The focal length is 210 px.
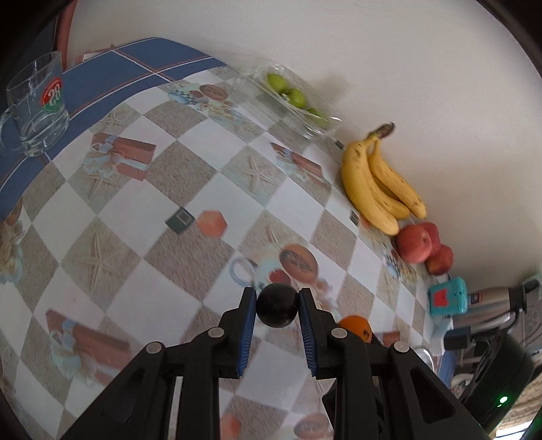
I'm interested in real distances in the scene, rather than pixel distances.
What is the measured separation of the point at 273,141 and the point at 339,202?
0.429 ft

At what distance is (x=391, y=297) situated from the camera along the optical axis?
0.934ft

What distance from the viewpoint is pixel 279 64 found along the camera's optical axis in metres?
0.292

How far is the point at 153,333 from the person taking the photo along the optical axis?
136mm

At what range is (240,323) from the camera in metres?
0.083

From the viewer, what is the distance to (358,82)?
271mm

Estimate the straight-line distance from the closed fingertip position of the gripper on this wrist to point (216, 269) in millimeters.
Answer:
74

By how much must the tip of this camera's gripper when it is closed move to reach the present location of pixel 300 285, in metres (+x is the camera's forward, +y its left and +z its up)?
(0.087, -0.028, -0.016)

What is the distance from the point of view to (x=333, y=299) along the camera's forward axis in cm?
23.2

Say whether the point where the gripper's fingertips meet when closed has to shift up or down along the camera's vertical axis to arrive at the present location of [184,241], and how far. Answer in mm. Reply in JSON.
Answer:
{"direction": "up", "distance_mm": 32}

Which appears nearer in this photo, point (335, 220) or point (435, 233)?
point (335, 220)

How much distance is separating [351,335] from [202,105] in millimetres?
311

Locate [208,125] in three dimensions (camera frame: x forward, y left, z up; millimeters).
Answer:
(226, 84, 143)

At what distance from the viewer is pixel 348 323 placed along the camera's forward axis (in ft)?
0.527

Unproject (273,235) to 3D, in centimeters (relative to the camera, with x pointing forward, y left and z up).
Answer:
(22.2, 0.1, 0.3)

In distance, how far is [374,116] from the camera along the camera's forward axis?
307 mm

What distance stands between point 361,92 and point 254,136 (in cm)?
22.5

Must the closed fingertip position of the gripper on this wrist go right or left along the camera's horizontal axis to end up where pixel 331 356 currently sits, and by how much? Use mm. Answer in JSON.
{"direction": "right", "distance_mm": 22}

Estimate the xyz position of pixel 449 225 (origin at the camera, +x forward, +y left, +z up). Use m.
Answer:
(0.378, -0.432, 0.031)

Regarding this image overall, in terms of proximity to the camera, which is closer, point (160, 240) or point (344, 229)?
point (160, 240)

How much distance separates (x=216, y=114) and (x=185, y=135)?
0.067 metres

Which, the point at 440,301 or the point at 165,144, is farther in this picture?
the point at 440,301

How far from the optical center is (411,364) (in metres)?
0.053

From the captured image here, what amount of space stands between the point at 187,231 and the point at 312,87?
0.341 metres

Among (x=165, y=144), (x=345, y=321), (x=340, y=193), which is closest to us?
(x=345, y=321)

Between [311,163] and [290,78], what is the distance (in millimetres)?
185

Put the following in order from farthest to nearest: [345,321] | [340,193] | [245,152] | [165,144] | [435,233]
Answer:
1. [435,233]
2. [340,193]
3. [245,152]
4. [165,144]
5. [345,321]
